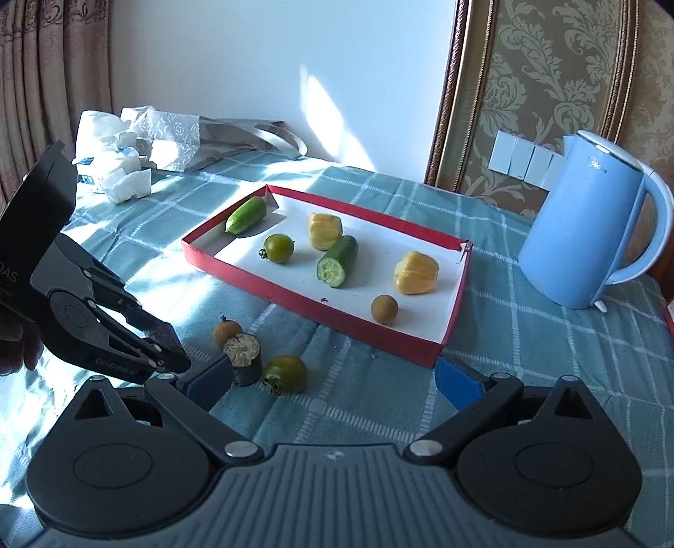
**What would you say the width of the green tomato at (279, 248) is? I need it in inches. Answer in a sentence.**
For the green tomato at (279, 248), the width is 1.4 in.

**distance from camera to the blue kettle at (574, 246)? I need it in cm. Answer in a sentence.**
The camera is separated from the blue kettle at (574, 246) by 32.6 cm.

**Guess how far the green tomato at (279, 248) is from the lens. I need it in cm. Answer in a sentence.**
The depth of the green tomato at (279, 248) is 35.4 cm.

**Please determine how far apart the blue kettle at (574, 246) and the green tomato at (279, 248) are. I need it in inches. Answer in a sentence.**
The estimated distance from the green tomato at (279, 248) to the blue kettle at (574, 246) is 15.0 in.

